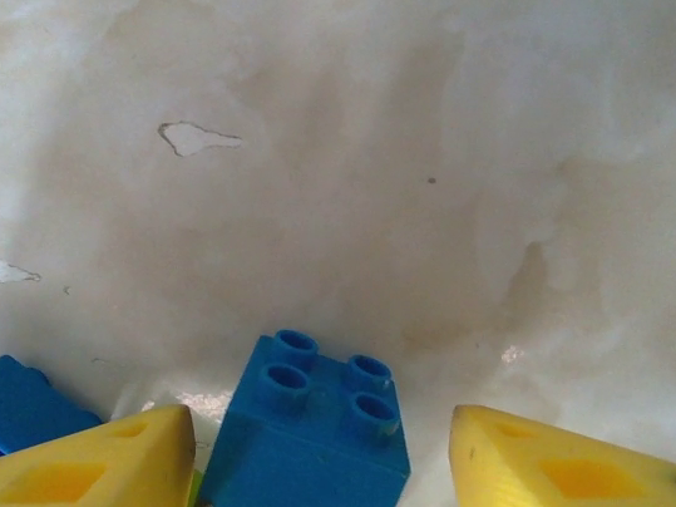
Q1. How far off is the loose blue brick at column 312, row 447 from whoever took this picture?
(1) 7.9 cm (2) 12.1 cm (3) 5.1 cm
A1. 1

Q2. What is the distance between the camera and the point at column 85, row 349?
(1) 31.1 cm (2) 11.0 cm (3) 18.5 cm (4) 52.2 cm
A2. 2

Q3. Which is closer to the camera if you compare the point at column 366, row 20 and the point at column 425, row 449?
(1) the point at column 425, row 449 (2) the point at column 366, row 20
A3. 2

